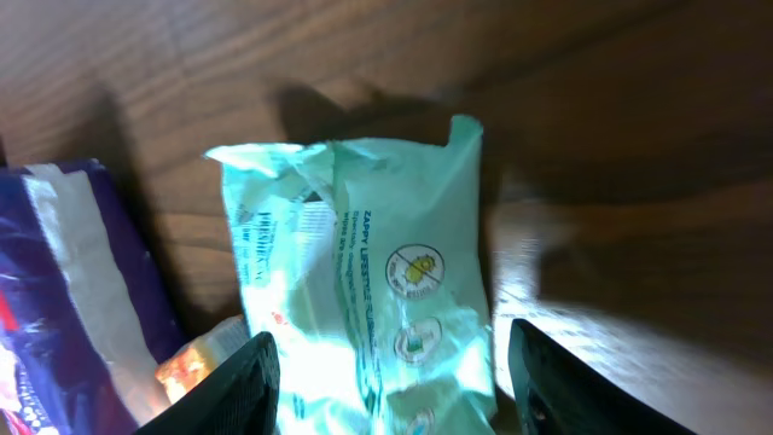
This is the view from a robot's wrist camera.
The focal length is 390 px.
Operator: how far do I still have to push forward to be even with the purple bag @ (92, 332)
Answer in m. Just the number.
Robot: 0.055
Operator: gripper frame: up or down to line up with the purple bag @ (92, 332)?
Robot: down
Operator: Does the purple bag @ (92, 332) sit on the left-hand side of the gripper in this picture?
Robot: yes
